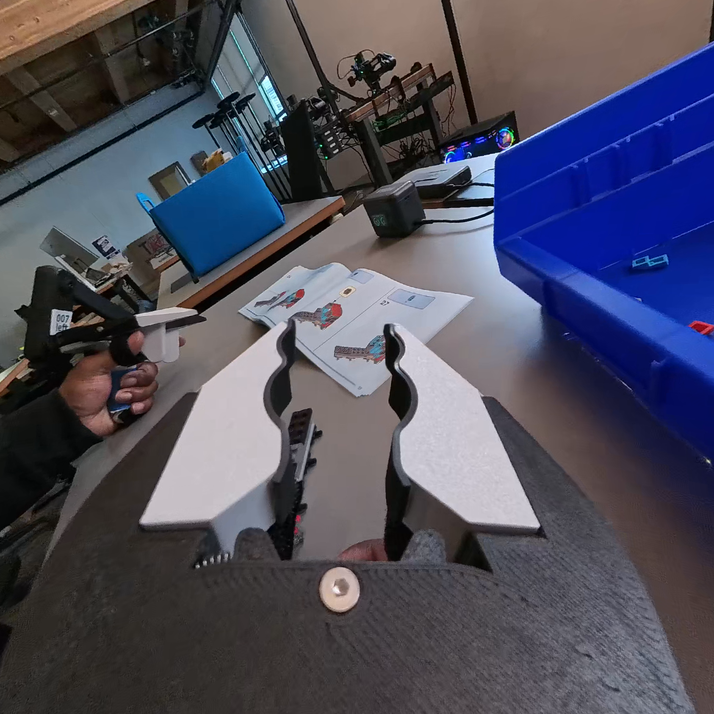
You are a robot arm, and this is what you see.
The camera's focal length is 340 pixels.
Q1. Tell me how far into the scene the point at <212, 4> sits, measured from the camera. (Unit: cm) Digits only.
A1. 462.9

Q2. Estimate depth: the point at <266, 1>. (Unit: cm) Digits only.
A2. 389.1

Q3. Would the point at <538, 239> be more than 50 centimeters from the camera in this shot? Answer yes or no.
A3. no

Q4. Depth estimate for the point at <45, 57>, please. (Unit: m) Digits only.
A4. 3.909

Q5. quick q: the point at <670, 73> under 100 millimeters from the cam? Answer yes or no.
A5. no

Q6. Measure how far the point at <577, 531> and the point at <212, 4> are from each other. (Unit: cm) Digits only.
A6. 702.9

